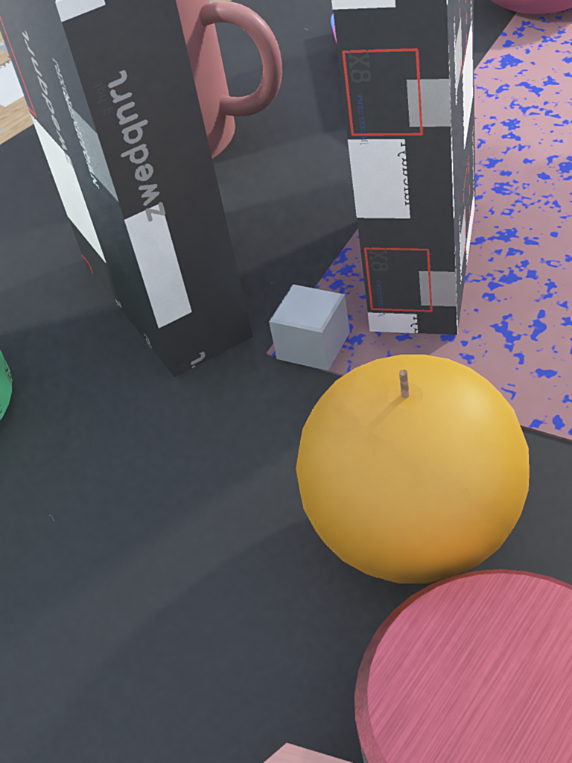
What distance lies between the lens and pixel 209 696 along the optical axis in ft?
1.084

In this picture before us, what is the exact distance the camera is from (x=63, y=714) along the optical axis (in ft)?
1.093

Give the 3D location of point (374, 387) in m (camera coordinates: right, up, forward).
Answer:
(0.028, -0.002, 0.320)

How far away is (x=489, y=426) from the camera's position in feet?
1.021

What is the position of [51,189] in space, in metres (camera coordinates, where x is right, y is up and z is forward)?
(-0.126, 0.104, 0.550)

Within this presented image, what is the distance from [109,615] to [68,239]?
0.743 ft

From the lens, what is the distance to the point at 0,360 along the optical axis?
0.428 m

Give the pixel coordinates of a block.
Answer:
(310,326)

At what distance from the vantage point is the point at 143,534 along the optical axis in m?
0.380

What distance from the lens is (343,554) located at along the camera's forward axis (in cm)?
32.5

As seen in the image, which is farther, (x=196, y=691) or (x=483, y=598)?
(x=196, y=691)

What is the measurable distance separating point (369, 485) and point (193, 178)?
14.4 centimetres

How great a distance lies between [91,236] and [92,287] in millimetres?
43

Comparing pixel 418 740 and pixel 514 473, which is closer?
pixel 418 740

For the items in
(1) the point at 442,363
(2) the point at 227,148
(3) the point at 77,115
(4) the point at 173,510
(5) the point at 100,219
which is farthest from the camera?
(2) the point at 227,148

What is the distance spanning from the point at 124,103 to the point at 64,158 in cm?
8.1

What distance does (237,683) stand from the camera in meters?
0.332

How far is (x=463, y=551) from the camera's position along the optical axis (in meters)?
0.312
